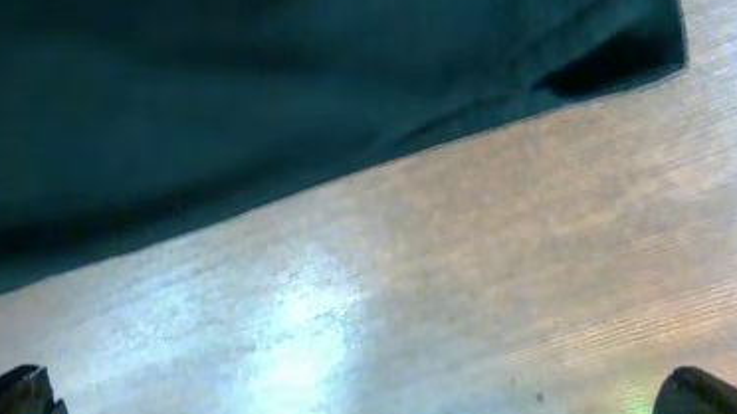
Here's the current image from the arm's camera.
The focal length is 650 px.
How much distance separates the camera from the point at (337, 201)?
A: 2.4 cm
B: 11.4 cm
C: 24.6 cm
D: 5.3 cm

C

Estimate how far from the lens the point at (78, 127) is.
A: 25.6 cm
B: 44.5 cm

A

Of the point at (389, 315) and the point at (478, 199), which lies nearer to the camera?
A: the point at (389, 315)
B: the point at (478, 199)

B

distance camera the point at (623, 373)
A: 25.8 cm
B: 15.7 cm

A

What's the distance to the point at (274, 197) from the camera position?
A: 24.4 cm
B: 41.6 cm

A

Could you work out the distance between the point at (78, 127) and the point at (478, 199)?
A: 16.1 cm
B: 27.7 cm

A

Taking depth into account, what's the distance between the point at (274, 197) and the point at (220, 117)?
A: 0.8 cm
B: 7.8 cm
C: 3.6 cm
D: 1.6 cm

C

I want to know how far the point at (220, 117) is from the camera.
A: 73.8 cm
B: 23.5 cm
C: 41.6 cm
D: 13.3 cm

B

